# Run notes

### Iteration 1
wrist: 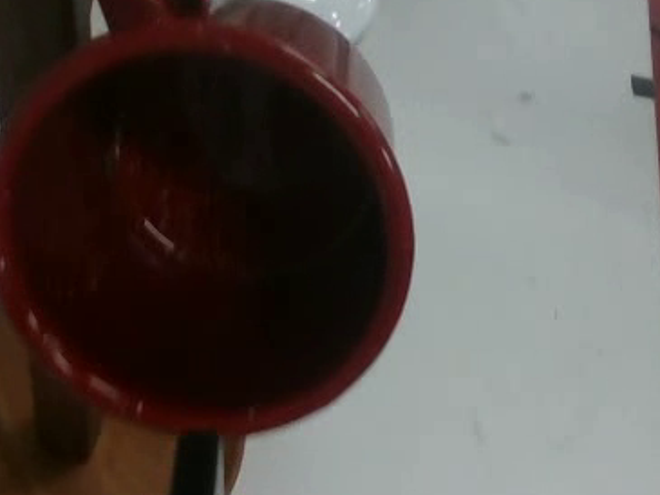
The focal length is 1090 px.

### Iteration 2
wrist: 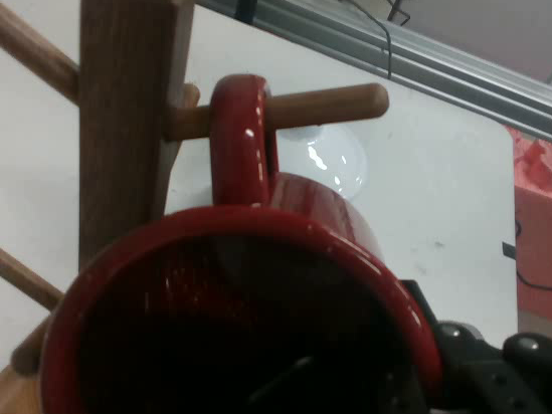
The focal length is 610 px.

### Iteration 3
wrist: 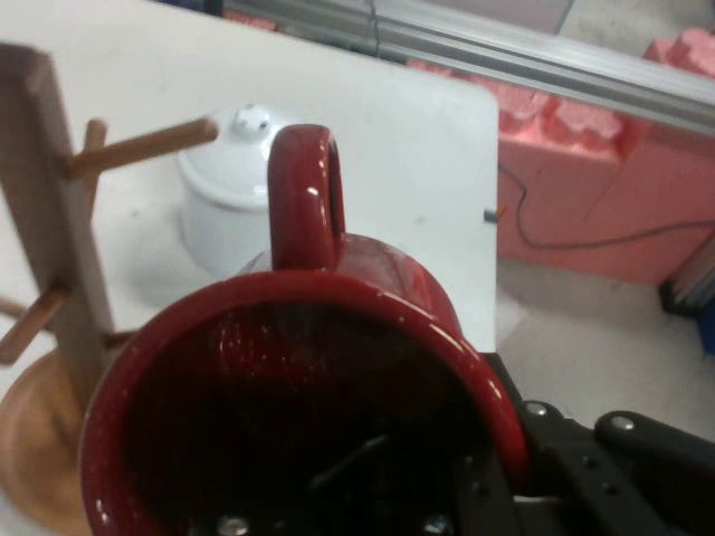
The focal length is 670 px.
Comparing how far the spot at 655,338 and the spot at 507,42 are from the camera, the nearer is the spot at 507,42.
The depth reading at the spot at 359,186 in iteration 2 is 43 cm.
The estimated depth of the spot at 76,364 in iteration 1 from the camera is 27 cm.
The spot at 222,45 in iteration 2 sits 70 cm from the camera.
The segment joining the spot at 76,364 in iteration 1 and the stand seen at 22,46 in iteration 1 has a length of 8 cm.
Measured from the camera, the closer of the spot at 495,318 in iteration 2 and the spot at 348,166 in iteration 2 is the spot at 348,166 in iteration 2.
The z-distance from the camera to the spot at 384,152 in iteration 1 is 24 cm.
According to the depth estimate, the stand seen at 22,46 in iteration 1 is 28 cm from the camera.
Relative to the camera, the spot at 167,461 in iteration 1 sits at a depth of 46 cm.
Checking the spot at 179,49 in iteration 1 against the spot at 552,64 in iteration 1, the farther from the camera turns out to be the spot at 552,64 in iteration 1.
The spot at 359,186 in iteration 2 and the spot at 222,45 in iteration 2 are 34 cm apart.
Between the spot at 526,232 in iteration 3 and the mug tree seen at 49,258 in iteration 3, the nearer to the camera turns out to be the mug tree seen at 49,258 in iteration 3.
